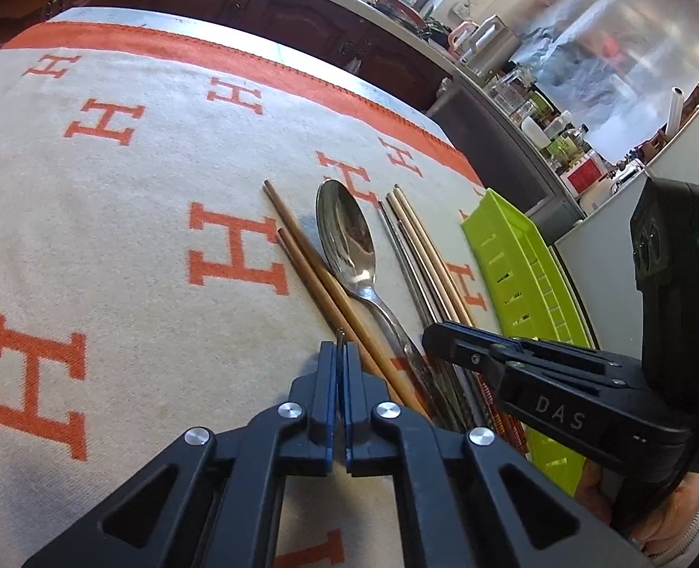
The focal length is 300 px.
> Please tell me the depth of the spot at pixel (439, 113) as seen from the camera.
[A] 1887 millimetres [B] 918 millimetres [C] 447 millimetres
[B] 918 millimetres
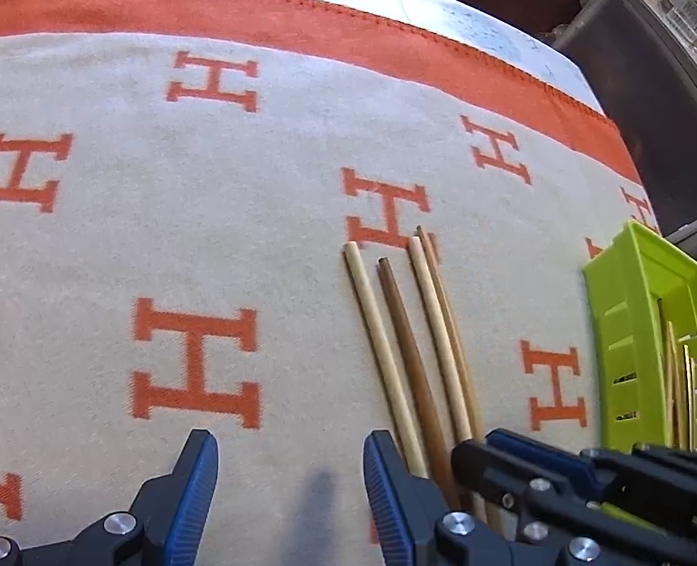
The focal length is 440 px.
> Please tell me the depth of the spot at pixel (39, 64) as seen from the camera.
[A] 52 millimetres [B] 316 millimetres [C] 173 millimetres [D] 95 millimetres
[C] 173 millimetres
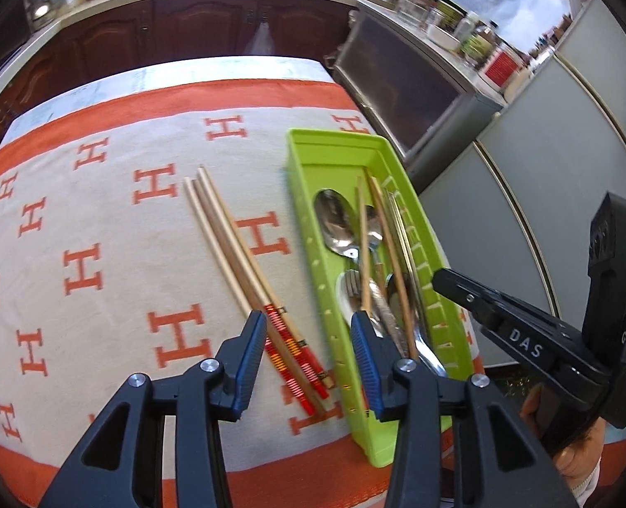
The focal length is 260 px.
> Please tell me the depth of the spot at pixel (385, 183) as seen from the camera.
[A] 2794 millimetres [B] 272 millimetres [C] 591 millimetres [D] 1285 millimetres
[B] 272 millimetres
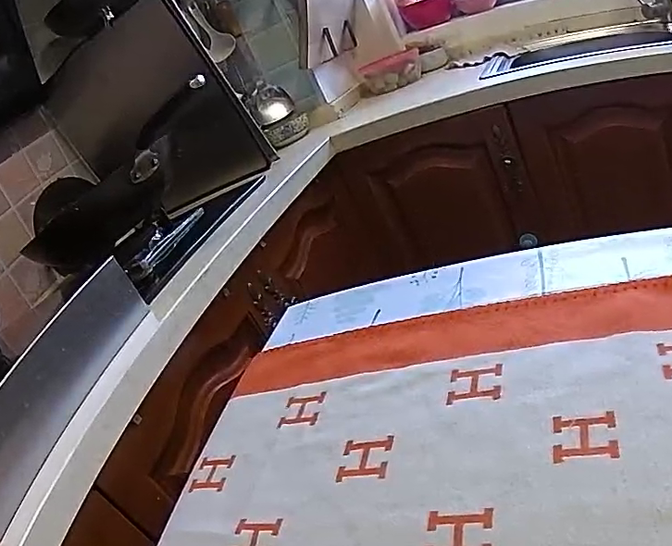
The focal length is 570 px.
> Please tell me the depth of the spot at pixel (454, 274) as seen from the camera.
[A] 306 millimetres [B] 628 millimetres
[B] 628 millimetres
